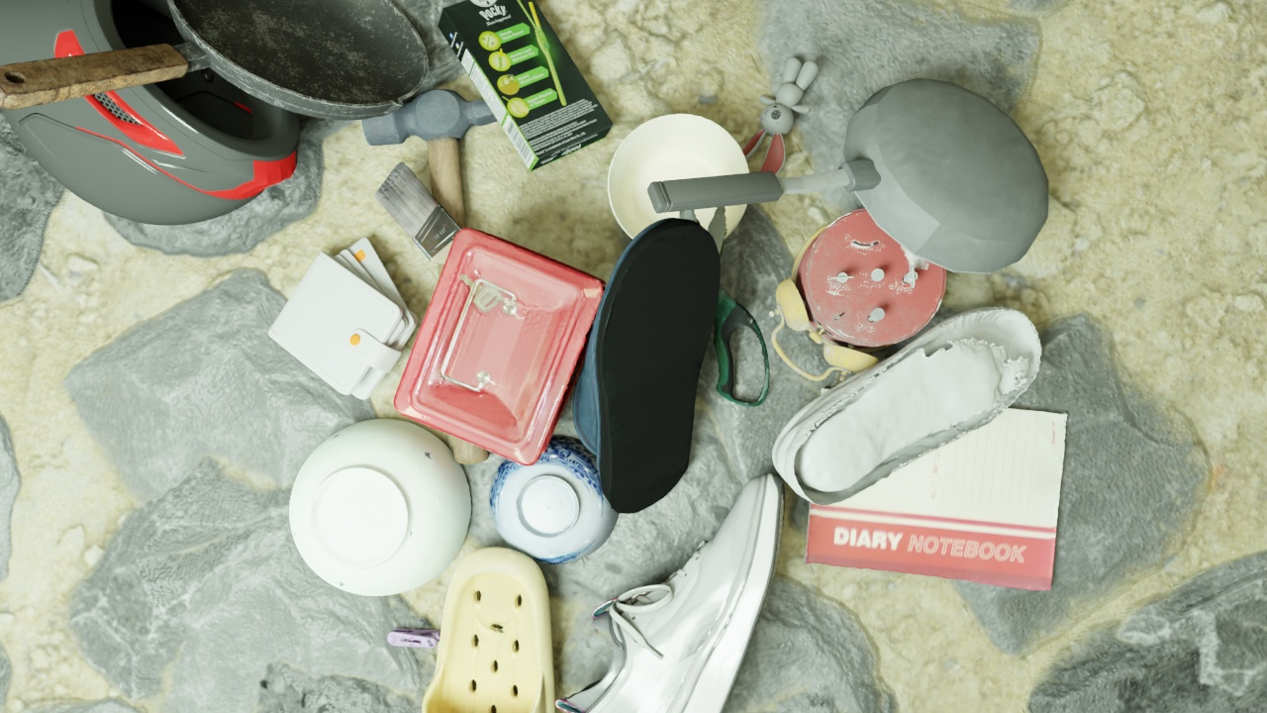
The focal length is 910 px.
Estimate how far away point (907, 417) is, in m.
0.692
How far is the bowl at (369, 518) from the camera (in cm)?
76.2
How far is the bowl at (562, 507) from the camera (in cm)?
76.8
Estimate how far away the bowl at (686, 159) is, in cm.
76.0
